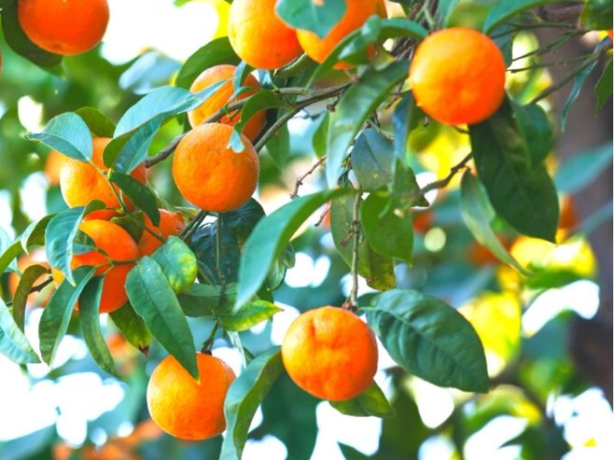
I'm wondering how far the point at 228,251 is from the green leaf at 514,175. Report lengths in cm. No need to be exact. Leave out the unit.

34

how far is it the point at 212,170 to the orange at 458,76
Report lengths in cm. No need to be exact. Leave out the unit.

29

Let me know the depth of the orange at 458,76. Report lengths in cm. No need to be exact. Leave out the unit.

110

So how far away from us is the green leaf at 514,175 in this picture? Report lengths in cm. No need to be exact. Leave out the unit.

117

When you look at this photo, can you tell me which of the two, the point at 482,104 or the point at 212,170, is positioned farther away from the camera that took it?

point at 212,170

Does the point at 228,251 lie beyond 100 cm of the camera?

Yes

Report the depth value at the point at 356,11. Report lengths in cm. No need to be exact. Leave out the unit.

119

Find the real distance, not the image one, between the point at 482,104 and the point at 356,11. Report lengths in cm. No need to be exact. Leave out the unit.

12

